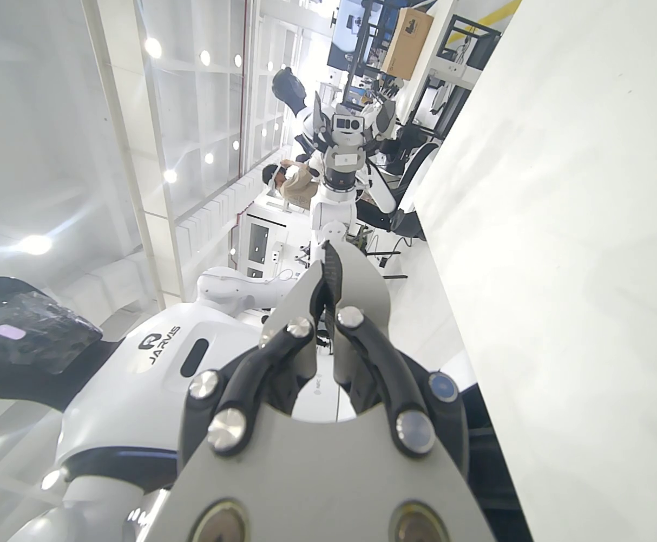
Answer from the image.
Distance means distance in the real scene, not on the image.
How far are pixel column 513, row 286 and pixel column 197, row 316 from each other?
530 millimetres
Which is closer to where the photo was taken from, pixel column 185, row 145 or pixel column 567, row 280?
pixel column 567, row 280
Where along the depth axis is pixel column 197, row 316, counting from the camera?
501 millimetres
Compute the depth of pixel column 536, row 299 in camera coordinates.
223 millimetres
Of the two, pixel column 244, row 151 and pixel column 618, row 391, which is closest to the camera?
pixel column 618, row 391
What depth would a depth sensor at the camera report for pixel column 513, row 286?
255 millimetres
